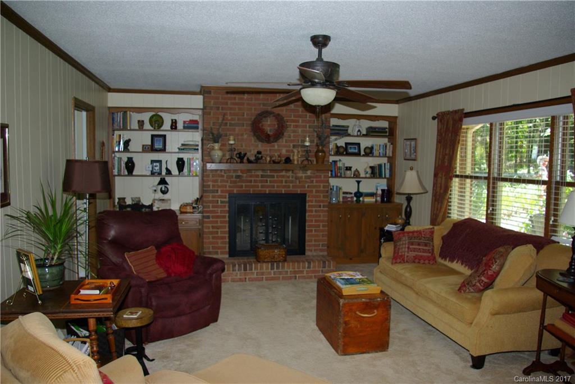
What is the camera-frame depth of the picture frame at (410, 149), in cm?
621.8
